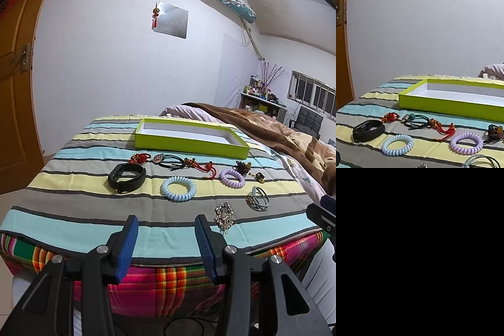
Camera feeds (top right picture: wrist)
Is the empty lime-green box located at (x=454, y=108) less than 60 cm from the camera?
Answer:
Yes
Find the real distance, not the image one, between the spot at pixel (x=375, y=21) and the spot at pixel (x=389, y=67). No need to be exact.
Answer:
As the crow flies, the spot at pixel (x=375, y=21) to the spot at pixel (x=389, y=67) is 0.41 m.
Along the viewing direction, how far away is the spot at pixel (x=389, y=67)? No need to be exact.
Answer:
The z-distance from the camera to the spot at pixel (x=389, y=67) is 1.54 m.
